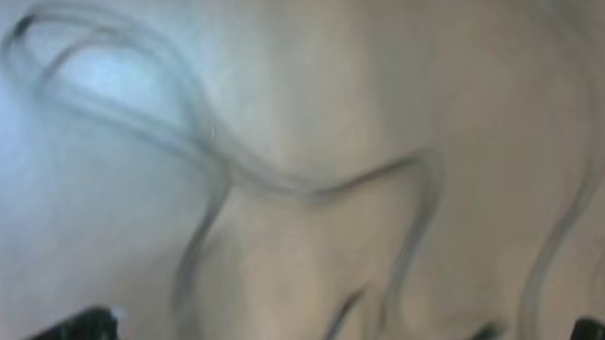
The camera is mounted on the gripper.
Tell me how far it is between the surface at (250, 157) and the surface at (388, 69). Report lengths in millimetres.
Approximately 109 mm.

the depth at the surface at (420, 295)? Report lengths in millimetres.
Approximately 310 mm.

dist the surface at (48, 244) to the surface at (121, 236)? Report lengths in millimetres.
Approximately 33 mm.

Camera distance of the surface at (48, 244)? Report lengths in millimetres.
Approximately 246 mm.

